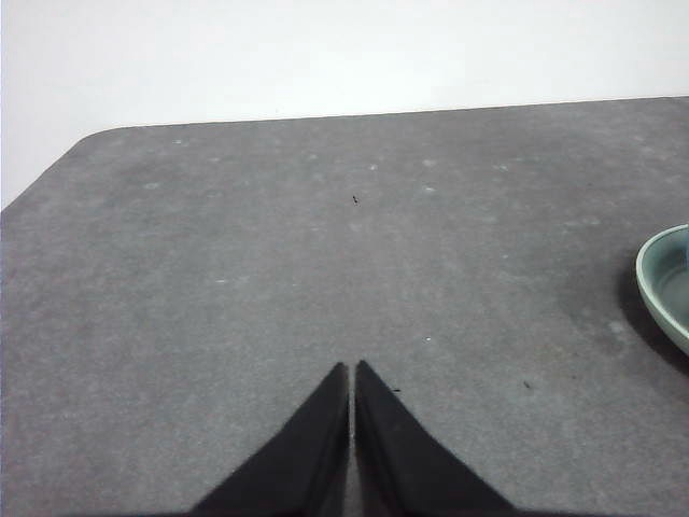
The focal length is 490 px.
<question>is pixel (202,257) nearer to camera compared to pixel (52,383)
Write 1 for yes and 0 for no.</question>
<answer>0</answer>
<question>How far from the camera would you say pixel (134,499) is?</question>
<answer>8.8 inches</answer>
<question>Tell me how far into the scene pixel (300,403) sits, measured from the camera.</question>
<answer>10.5 inches</answer>
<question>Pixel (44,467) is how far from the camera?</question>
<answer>9.4 inches</answer>
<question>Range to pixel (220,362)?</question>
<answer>11.6 inches</answer>
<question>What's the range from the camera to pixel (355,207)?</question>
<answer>18.3 inches</answer>
